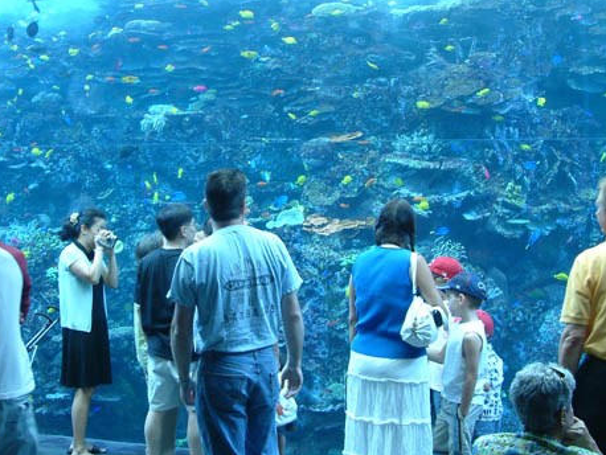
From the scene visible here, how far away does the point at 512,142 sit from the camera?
36.8 feet

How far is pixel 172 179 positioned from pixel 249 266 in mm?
9588

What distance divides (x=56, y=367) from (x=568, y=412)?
1038 centimetres

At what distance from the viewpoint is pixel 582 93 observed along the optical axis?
12.0 metres

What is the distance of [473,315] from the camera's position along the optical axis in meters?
4.20

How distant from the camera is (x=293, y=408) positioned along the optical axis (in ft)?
16.1

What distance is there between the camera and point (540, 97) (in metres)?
11.7

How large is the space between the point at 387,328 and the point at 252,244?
90 centimetres

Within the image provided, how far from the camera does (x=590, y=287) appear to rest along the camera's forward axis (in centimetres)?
320

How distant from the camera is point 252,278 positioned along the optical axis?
332 centimetres

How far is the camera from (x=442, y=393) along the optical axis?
435cm

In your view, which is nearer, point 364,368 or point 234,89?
point 364,368

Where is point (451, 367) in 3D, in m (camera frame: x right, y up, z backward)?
(0.80, -0.75, -4.30)

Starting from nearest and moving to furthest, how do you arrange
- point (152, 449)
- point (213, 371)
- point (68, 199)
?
point (213, 371) → point (152, 449) → point (68, 199)

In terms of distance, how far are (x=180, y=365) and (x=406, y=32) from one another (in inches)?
414

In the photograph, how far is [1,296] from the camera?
304 cm

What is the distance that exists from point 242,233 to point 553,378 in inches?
58.3

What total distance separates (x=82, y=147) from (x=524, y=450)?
11.7 metres

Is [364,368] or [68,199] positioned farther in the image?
[68,199]

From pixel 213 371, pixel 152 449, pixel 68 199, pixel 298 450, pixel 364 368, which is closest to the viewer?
pixel 213 371

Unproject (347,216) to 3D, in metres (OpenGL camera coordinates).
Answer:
(0.62, 0.16, -11.24)

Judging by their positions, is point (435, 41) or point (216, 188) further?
point (435, 41)

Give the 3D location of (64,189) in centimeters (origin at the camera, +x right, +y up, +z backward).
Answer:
(-394, 62, -1312)
